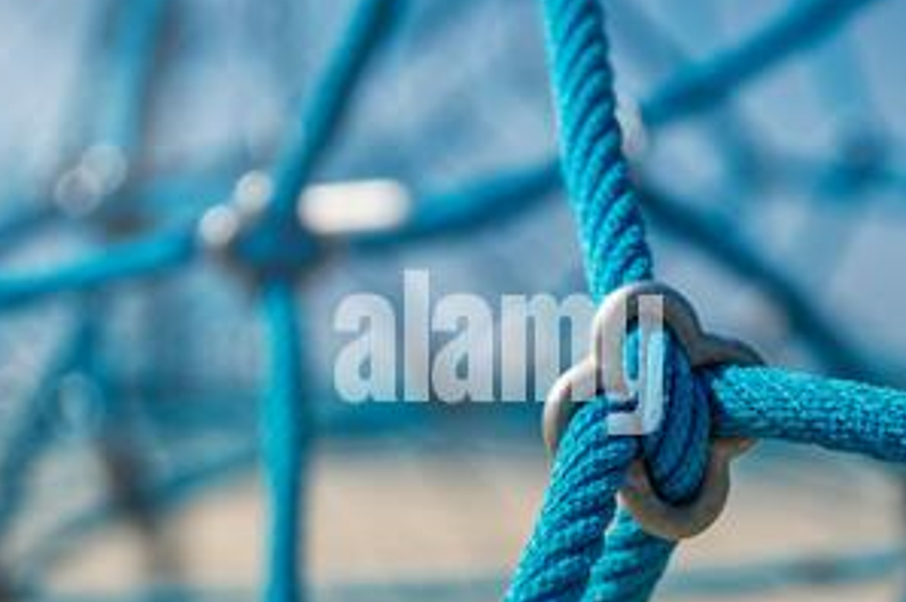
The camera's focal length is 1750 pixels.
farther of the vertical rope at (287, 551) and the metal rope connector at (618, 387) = vertical rope
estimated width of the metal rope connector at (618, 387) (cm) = 6.6
